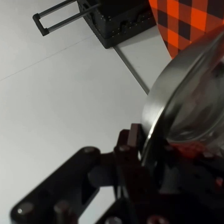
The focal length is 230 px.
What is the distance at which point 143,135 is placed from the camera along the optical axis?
144 millimetres

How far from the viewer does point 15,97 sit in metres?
1.44

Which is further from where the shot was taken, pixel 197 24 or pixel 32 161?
pixel 32 161

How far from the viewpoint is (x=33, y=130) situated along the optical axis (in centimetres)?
137.5

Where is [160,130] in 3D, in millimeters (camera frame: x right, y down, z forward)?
(27, 10, 131)

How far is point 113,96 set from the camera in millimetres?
1484

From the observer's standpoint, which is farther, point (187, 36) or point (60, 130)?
point (60, 130)

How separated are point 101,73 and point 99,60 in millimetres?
105

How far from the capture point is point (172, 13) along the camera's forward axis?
567 millimetres

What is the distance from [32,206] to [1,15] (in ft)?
6.36

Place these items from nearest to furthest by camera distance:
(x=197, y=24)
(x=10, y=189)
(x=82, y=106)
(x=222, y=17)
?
(x=222, y=17)
(x=197, y=24)
(x=10, y=189)
(x=82, y=106)

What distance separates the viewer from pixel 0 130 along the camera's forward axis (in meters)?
1.36

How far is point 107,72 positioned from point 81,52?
0.24m

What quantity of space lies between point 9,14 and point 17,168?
116.2 centimetres

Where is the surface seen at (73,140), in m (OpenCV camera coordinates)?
(-0.232, 0.173, 1.372)

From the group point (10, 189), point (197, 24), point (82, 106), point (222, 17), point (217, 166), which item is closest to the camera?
point (217, 166)

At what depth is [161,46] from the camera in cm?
165.7

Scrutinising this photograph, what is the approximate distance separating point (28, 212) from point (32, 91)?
4.848 ft

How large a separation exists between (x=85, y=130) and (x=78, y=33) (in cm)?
74.2

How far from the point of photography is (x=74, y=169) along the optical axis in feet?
0.36

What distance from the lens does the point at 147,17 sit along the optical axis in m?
1.59

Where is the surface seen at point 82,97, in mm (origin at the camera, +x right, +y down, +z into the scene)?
(-192, -92, 1469)

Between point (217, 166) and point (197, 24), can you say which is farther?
point (197, 24)
